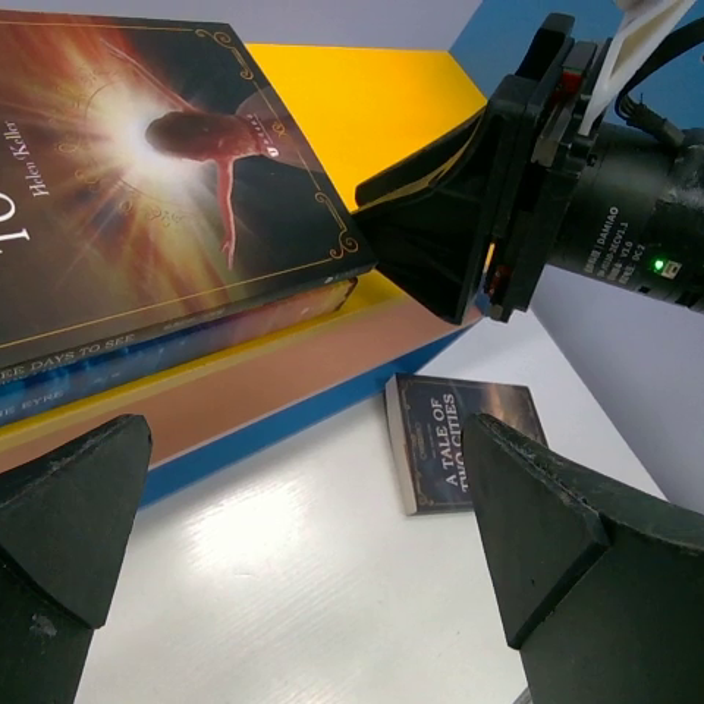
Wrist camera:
Input: If the robot shifts sideways to the camera's left, does it go toward or away from the darker book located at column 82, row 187?
[A] away from [B] toward
Output: B
Input: From the camera's perspective, should a hand pushing the darker book sideways away from the gripper start on its right or left side?
[A] left [B] right
Output: B
